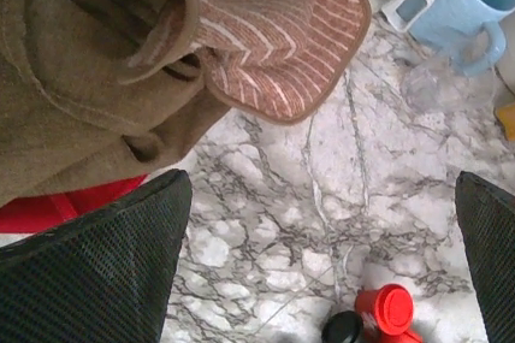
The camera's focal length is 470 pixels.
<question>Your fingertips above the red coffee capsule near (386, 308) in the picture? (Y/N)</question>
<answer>Y</answer>
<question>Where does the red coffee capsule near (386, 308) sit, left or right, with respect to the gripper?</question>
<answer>right</answer>
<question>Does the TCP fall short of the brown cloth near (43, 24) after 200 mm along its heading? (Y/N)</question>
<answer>N</answer>
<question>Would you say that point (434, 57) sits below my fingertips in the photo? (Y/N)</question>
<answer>N</answer>
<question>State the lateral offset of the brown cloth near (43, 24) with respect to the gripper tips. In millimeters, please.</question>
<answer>152 to the left</answer>
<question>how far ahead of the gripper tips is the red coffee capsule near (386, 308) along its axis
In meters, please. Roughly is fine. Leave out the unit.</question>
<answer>0.04</answer>
